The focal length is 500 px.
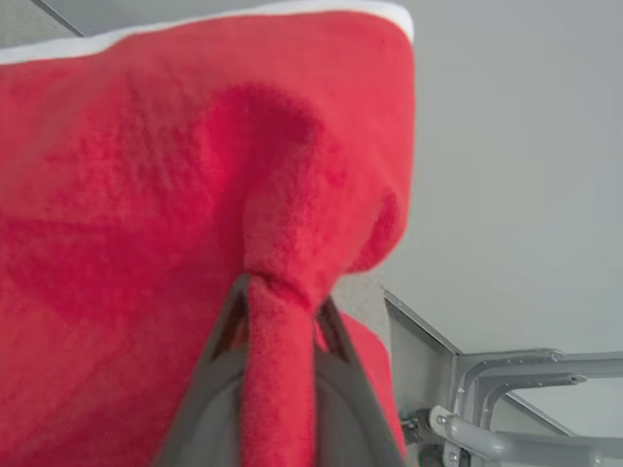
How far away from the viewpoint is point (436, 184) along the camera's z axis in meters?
0.584

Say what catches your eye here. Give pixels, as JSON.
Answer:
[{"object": "caster", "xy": [448, 458]}, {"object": "garment", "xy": [64, 285]}]

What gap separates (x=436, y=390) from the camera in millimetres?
874

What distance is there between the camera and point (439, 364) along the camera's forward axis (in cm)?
88.3

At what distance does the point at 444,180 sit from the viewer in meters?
0.575
